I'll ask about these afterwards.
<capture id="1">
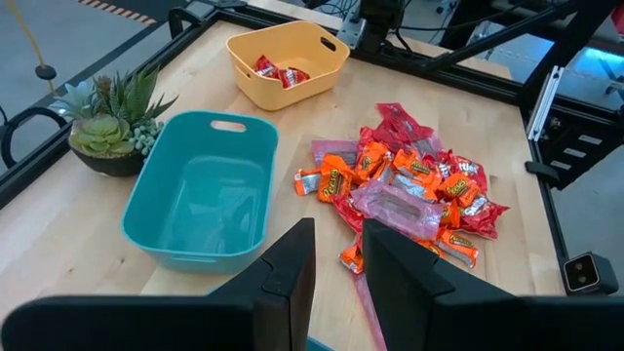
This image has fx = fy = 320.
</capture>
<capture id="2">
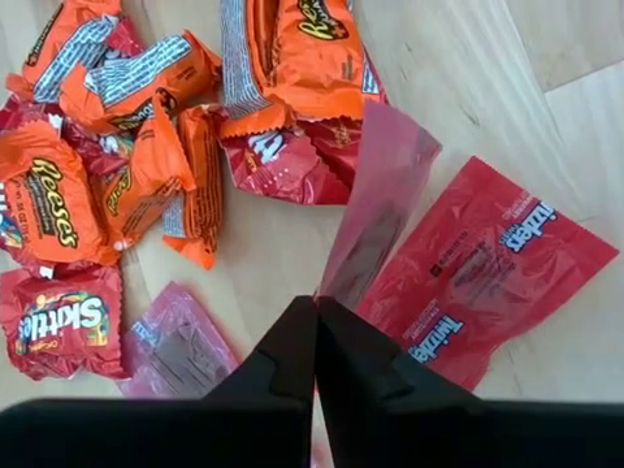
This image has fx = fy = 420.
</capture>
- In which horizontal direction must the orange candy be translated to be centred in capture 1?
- left
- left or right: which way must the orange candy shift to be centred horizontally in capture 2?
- right
